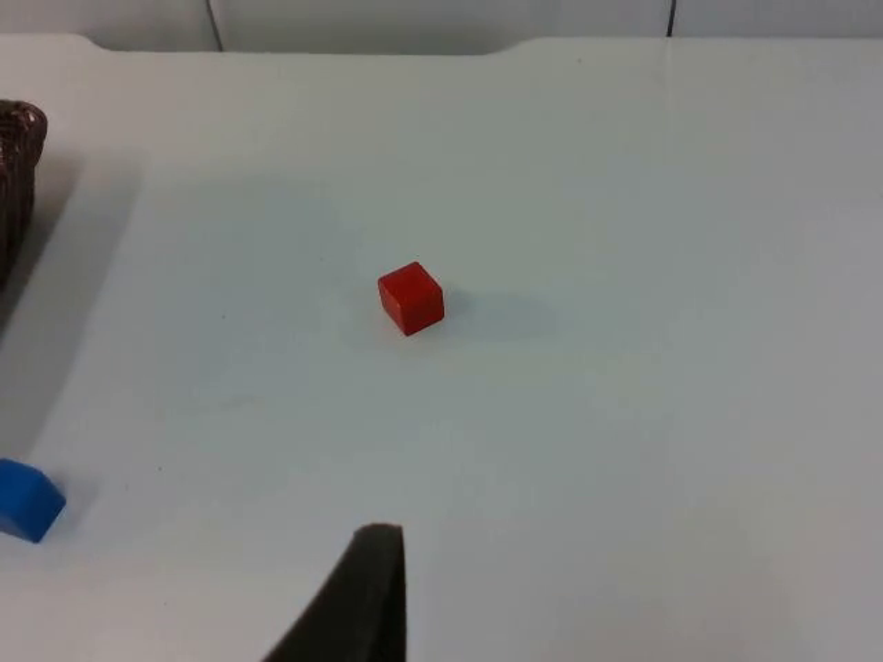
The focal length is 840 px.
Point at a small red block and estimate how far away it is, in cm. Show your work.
Location: (410, 298)
Edges: (398, 269), (427, 327)
Size in the image = √((427 − 398)² + (327 − 269)²) = 65 px
Real size ≈ 4.0 cm
Distance = focal length × real size ÷ size in the image = 840 × 4.0 ÷ 65 = 51.7 cm
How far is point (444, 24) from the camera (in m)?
0.731
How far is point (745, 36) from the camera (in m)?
0.708
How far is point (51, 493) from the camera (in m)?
0.445
